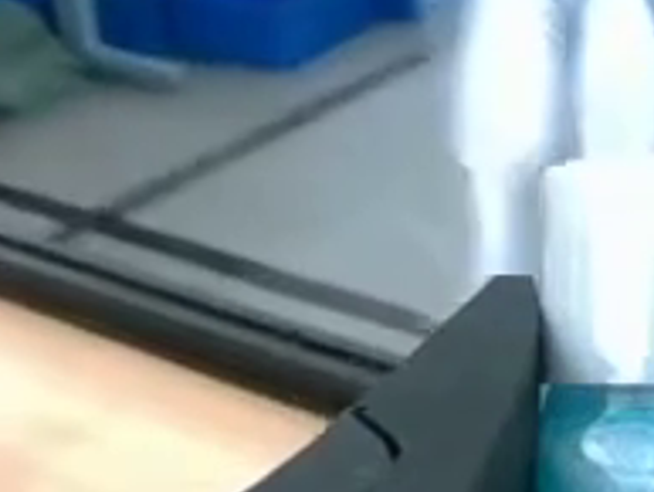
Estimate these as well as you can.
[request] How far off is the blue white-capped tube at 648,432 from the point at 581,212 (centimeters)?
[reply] Approx. 2.0 centimeters.
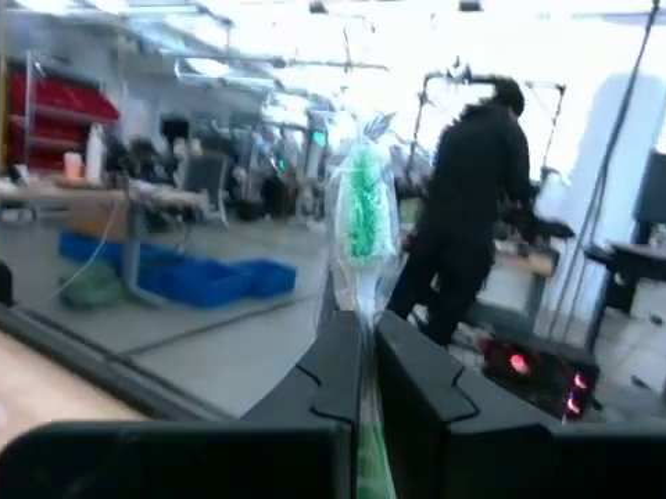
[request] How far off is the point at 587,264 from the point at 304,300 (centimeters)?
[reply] Approx. 208.0 centimeters.
